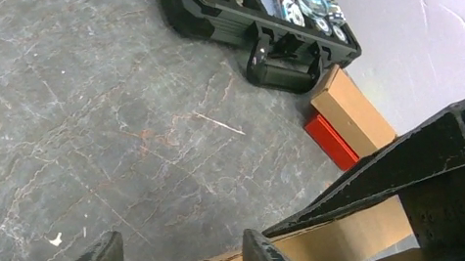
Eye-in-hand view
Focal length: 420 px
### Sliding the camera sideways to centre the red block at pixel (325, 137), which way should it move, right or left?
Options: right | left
right

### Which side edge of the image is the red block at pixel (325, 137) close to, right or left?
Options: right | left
right

